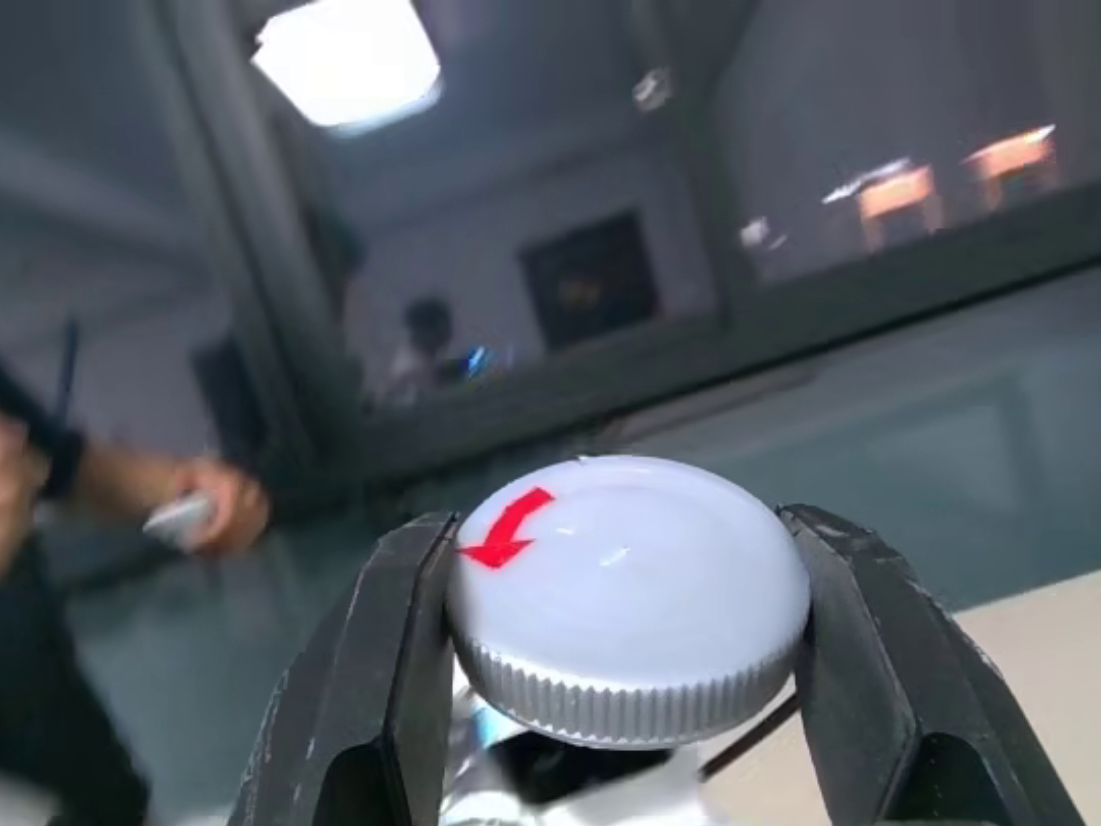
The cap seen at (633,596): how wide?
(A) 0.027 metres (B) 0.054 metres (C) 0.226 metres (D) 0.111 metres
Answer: B
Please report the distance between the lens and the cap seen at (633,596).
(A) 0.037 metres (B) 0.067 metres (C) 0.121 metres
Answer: C
